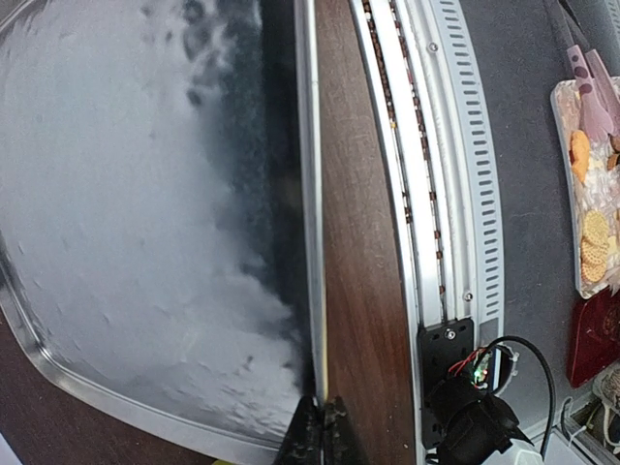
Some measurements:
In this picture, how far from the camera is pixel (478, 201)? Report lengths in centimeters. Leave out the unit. 32
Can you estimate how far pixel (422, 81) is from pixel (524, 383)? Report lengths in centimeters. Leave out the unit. 43
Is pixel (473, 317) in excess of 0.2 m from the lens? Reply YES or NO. YES
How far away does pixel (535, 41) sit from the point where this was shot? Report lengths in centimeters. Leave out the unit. 29
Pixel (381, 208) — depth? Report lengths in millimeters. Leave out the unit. 315
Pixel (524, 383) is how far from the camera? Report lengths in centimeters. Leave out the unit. 38
